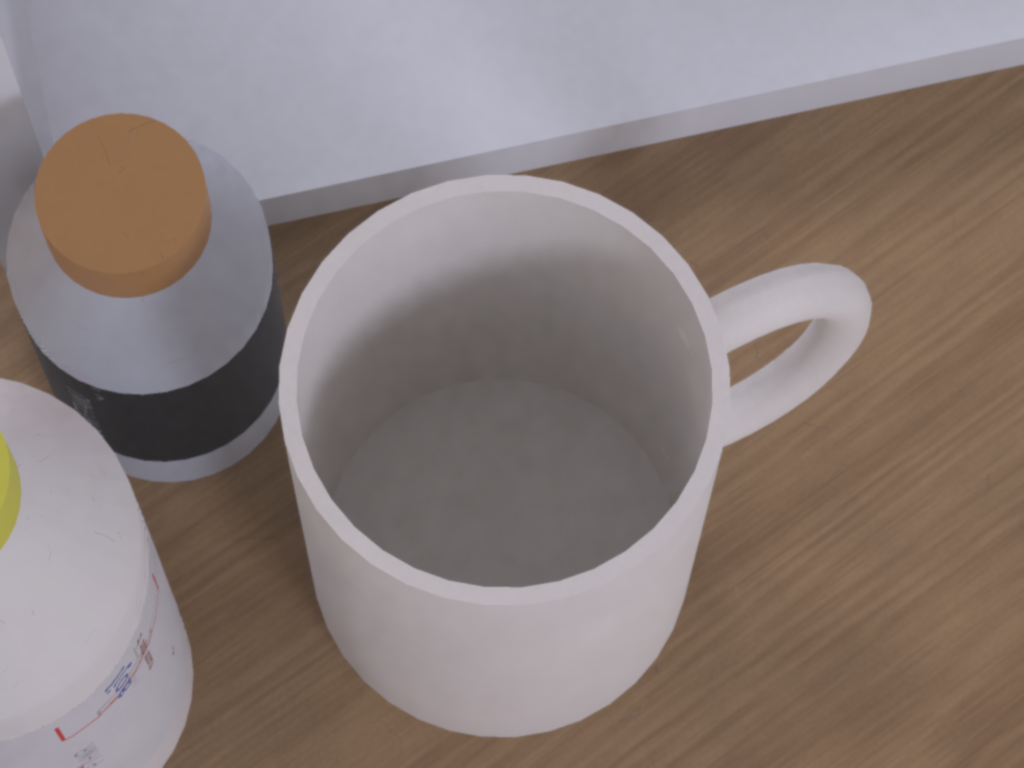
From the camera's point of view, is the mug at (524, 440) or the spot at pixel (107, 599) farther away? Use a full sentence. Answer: In this photo, of the spot at pixel (107, 599) and the mug at (524, 440), the more distant one is the mug at (524, 440).
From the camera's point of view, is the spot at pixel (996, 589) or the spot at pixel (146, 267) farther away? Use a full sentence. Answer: In this photo, of the spot at pixel (146, 267) and the spot at pixel (996, 589), the more distant one is the spot at pixel (996, 589).
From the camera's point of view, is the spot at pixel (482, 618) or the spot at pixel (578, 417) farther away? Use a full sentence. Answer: In this photo, of the spot at pixel (578, 417) and the spot at pixel (482, 618), the more distant one is the spot at pixel (578, 417).
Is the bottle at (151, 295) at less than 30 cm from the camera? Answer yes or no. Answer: no
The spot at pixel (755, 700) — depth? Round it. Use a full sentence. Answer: The camera is separated from the spot at pixel (755, 700) by 63 cm.
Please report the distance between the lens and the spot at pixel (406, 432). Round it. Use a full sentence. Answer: The range from the camera to the spot at pixel (406, 432) is 64 cm.
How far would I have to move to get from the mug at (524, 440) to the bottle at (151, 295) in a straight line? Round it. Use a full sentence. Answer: The straight-line distance between the mug at (524, 440) and the bottle at (151, 295) is 11 cm.
